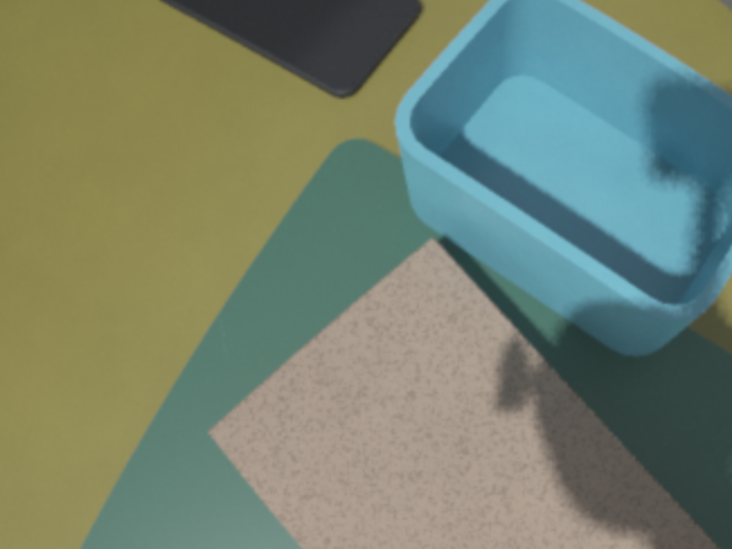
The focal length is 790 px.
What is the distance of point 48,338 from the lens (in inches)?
16.57

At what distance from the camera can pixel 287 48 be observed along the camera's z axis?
440mm

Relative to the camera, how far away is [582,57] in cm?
36.9

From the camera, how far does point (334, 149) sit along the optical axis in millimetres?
424

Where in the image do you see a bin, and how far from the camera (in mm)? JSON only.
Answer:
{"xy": [588, 165], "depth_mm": 400}

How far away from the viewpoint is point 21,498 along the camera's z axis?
0.399m

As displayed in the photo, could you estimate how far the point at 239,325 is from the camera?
1.326 feet

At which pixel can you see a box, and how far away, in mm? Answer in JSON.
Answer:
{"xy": [476, 493], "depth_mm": 340}

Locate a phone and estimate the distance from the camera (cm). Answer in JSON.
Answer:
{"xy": [289, 3], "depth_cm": 45.0}
